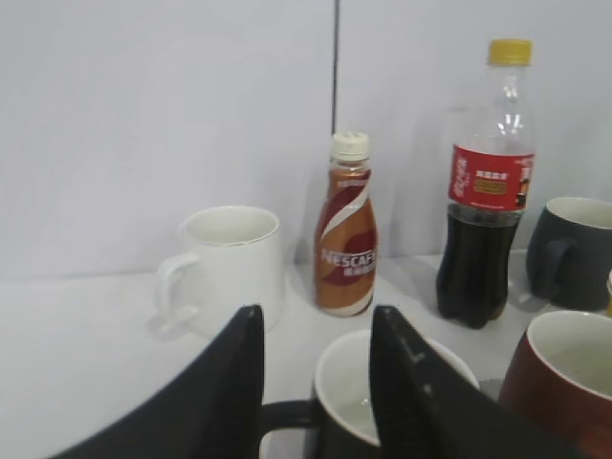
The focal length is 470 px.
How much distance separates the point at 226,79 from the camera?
435 millimetres

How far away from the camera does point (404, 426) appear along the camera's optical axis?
8.5 cm

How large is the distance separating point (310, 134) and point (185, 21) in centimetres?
15.1

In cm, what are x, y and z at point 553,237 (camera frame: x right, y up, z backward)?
(22.8, -2.2, -43.8)

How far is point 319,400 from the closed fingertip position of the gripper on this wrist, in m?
0.110

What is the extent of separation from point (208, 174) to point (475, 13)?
0.301 m

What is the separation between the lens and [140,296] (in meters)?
0.449

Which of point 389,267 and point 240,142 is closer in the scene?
point 240,142

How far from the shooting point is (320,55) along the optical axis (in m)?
0.443

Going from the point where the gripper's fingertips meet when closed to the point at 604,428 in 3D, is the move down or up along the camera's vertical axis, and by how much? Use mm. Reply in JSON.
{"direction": "down", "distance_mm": 68}

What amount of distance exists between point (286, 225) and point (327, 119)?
0.120 metres

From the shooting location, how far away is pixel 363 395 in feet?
0.889

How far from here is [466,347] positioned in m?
0.387

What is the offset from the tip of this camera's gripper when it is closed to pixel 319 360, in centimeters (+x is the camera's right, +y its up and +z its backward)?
(0.4, -4.1, -12.5)

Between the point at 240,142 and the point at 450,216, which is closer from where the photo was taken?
the point at 450,216

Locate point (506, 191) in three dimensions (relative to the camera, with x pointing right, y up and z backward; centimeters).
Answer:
(15.5, 1.7, -36.6)

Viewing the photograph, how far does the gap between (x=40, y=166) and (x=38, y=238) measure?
7.3 centimetres

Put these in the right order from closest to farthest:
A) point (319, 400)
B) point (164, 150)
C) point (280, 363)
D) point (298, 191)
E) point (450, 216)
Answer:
point (319, 400) < point (280, 363) < point (450, 216) < point (164, 150) < point (298, 191)

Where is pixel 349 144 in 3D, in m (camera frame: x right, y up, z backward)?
(0.035, 0.056, -0.383)

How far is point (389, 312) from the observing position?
111 mm

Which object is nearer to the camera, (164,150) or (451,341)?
(451,341)

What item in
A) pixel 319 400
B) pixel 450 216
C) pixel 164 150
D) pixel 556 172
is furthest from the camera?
pixel 556 172

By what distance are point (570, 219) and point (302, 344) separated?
301 millimetres

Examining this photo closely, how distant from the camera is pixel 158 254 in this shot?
19.27 inches

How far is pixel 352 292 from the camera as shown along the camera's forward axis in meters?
0.410

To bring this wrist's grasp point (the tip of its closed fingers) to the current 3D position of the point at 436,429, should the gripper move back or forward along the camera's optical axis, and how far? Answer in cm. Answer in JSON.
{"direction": "back", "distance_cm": 5.2}

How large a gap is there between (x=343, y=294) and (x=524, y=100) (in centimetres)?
21.3
